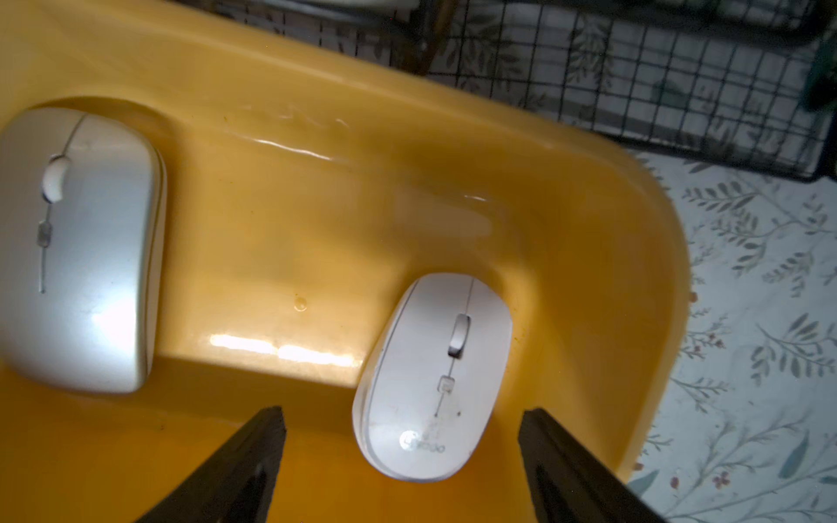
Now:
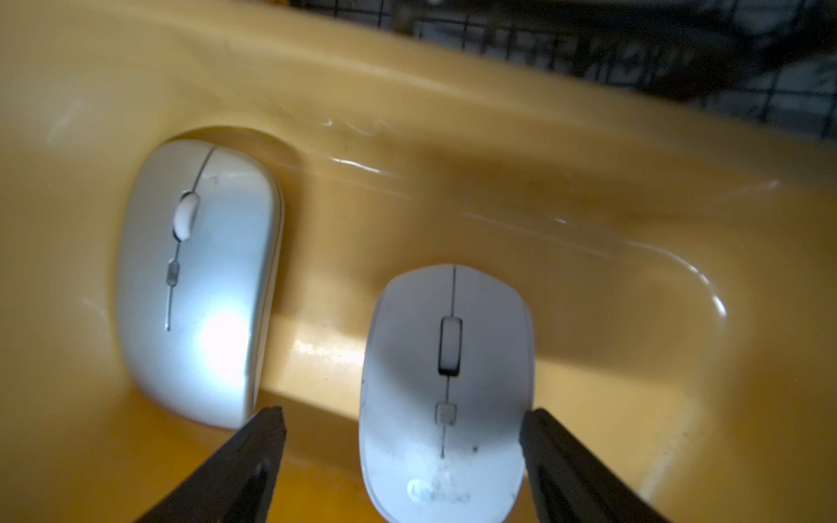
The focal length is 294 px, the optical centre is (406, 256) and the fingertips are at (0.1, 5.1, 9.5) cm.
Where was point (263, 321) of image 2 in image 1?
[151, 286]
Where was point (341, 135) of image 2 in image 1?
[221, 109]
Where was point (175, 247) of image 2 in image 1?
[46, 209]
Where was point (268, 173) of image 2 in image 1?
[147, 141]
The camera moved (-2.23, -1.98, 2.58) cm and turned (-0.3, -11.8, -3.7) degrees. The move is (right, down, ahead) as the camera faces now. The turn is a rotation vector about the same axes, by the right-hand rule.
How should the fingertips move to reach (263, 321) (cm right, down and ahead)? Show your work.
In image 1: (151, 286)
Lens distortion: small
With the camera's turn undone = (151, 286) rotated by (0.3, 11.8, 3.7) degrees = (241, 268)
Disparity in y = 268 - 321 = -53 px
Pixels from centre = 268 - 256 = 12 px
Depth = (focal length · move down - pixels from centre · move ahead) / disparity = (294 · (-1.98) - 12 · 2.58) / (-53) = (-582.12 - 30.96) / (-53) = -613.08 / (-53) = 11.6 cm
Right of the camera ≈ -5.6 cm
Down from the camera ≈ 2.4 cm
Offset = (right, down, depth) - fingertips = (-5.6, 2.4, 11.6) - (0.1, 5.1, 9.5) = (-5.7, -2.7, 2.1) cm
Is that point where the fingertips would close? no
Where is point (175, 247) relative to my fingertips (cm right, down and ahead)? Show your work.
In image 1: (46, 209)
Lens distortion: small
With the camera's turn undone = (46, 209) rotated by (0.3, 11.8, 3.7) degrees = (171, 199)
Disparity in y = 199 - 247 = -48 px
Pixels from centre = 199 - 256 = -57 px
Depth = (focal length · move down - pixels from centre · move ahead) / disparity = (294 · (-1.98) - (-57) · 2.58) / (-48) = (-582.12 - (-147.06)) / (-48) = -435.06 / (-48) = 9.1 cm
Right of the camera = (x - centre x) · depth / focal length = (175 - 406) · 9.1 / 294 = -7.1 cm
Down from the camera = (y - centre y) · depth / focal length = (247 - 256) · 9.1 / 294 = -0.3 cm
Offset = (right, down, depth) - fingertips = (-7.1, -0.3, 9.1) - (0.1, 5.1, 9.5) = (-7.2, -5.4, -0.4) cm
Is that point where the fingertips would close? no
